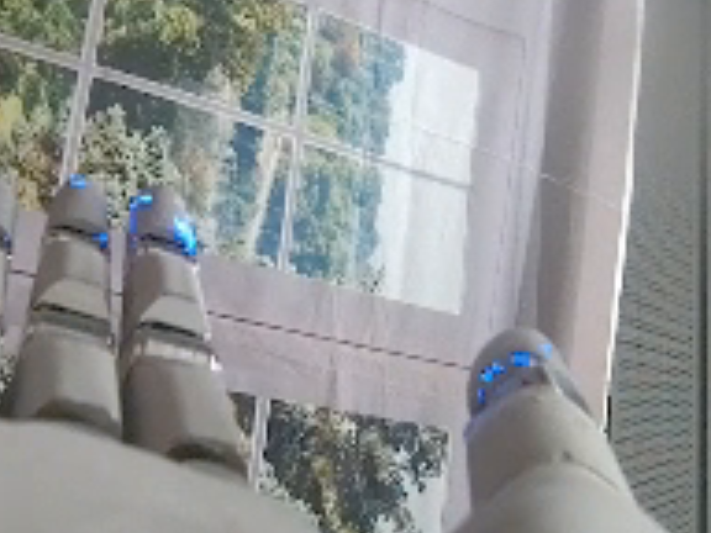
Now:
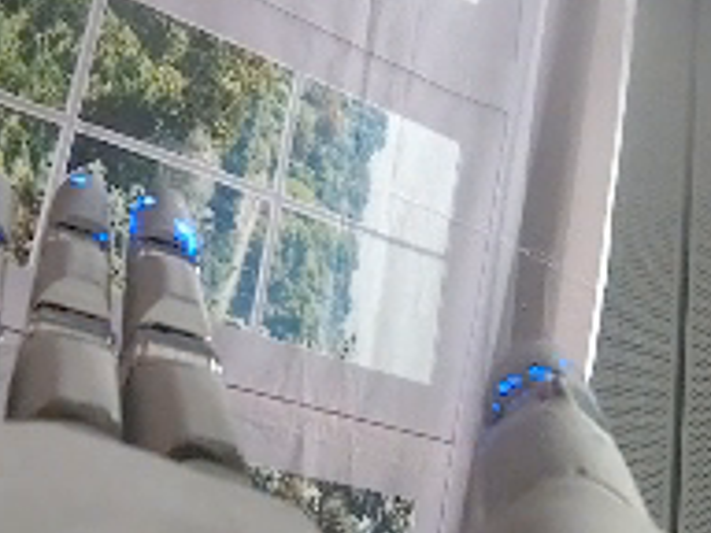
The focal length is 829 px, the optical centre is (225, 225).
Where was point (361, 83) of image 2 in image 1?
[376, 15]
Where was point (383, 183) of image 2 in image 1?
[403, 115]
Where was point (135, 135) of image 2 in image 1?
[151, 77]
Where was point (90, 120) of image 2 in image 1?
[107, 64]
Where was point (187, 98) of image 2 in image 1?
[202, 38]
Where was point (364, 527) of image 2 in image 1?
[400, 458]
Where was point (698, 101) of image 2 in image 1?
[710, 27]
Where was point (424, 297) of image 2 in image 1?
[450, 228]
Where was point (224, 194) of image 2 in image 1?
[244, 133]
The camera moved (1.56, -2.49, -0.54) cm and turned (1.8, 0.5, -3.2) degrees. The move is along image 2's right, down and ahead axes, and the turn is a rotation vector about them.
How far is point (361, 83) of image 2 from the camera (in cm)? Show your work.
Match in image 1: (376, 15)
Lens distortion: small, but non-square pixels can throw off triangulation
Estimated depth ≈ 80.5 cm
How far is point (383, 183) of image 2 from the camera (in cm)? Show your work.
Match in image 1: (403, 115)
Lens distortion: small, but non-square pixels can throw off triangulation
Estimated depth ≈ 80.2 cm
